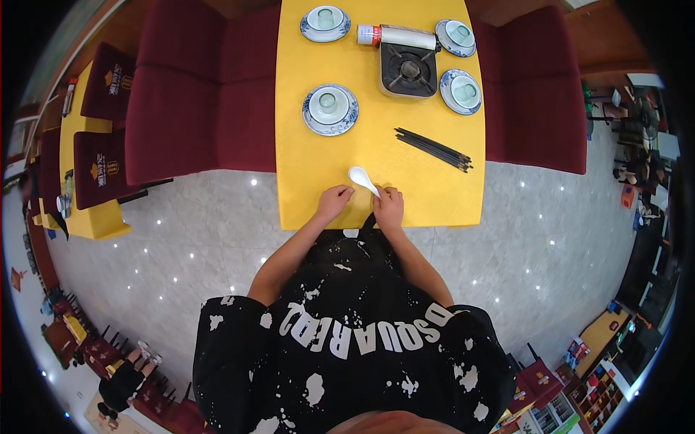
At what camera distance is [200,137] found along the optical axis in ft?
2.737

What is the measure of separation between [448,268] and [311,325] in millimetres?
1629

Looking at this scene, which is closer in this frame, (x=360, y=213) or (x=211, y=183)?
(x=360, y=213)

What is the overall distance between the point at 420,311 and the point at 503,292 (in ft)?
7.017

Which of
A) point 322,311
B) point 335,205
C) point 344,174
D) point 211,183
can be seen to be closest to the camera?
point 322,311

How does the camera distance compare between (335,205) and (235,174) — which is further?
(235,174)

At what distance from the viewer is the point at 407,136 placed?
2.063ft

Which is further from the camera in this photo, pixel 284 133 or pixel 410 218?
pixel 410 218

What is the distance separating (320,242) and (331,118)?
35.3 centimetres

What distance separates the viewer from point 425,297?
1.120 ft

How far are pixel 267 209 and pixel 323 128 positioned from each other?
1.015 m

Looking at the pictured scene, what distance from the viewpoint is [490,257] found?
1.547m

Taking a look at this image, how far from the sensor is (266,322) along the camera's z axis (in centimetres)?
24.5

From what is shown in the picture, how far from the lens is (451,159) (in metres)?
0.641

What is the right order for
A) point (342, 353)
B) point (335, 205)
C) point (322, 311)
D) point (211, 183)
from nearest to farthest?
1. point (342, 353)
2. point (322, 311)
3. point (335, 205)
4. point (211, 183)

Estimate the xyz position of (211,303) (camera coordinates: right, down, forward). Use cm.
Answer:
(-21.8, 14.5, 29.7)

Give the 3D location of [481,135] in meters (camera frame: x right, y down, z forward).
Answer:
(0.464, -0.271, 0.624)

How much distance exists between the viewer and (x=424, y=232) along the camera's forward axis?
150.2cm

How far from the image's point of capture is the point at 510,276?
1640mm

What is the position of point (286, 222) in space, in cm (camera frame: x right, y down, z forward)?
(-18.2, 2.3, 68.2)

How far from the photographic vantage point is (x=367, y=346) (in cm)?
22.6

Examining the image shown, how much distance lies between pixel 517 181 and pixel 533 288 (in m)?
1.371

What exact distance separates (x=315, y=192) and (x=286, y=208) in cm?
10.4
